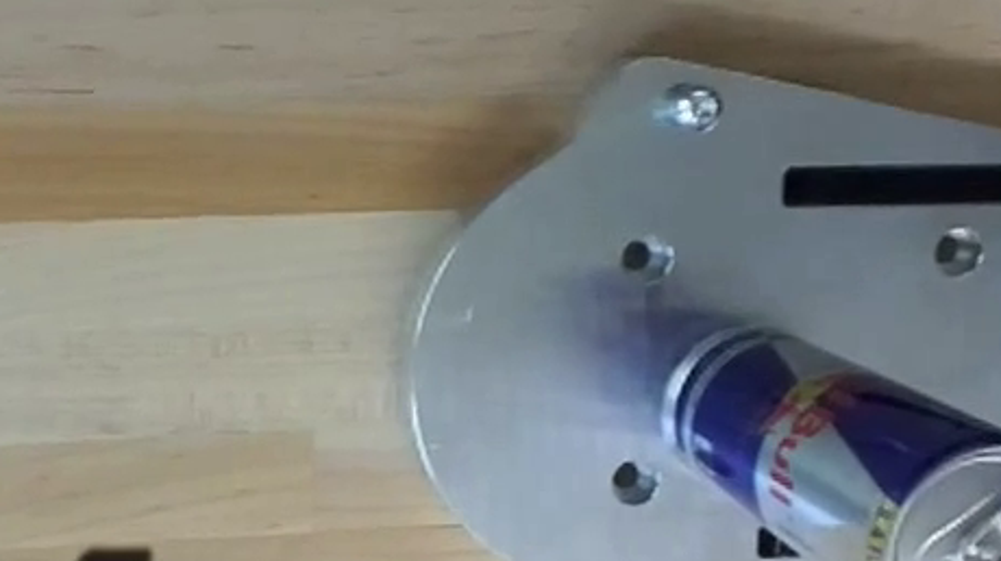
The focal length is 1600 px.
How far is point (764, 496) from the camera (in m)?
0.422
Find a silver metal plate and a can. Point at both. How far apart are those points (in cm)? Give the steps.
Silver metal plate: at (553, 331), depth ≈ 47.5 cm
Can: at (882, 483), depth ≈ 36.9 cm
Gap across the image ≈ 7.2 cm
Depth gap = 47.5 - 36.9 = 10.6 cm
Straight-line distance = √(gap across the image² + depth gap²) = √(7.2² + 10.6²) = 12.8 cm
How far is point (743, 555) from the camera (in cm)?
50.3
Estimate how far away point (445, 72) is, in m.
0.465
